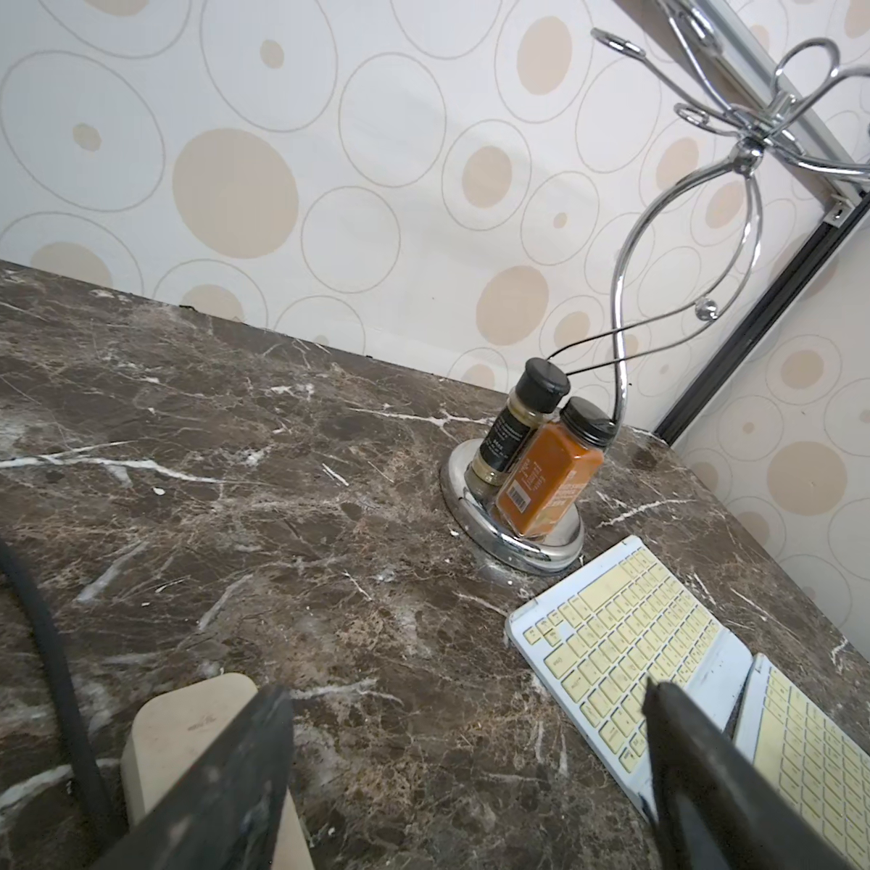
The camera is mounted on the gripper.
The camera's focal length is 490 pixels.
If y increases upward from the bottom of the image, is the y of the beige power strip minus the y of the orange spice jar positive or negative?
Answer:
Negative.
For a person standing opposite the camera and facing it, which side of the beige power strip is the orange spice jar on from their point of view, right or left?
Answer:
Left.
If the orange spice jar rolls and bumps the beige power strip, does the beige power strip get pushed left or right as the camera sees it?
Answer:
Left.
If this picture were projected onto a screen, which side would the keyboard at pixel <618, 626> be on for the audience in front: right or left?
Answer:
Right.
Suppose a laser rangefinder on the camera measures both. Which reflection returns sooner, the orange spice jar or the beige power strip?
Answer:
The beige power strip.
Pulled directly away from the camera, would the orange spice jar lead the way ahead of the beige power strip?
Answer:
Yes.
